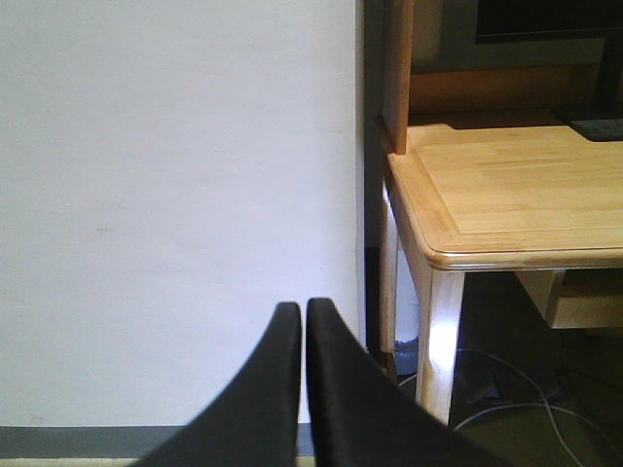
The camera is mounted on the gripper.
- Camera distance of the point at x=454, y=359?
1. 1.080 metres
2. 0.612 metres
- 2.
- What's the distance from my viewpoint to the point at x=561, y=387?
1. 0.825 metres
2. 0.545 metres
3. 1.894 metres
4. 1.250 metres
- 4.
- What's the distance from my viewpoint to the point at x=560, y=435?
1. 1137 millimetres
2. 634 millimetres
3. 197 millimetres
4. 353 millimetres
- 1.
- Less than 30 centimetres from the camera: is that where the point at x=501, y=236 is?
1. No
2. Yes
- 1.
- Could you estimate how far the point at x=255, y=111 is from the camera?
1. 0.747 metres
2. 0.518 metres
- 1.
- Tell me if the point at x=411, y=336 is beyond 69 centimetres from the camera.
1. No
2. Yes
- 2.
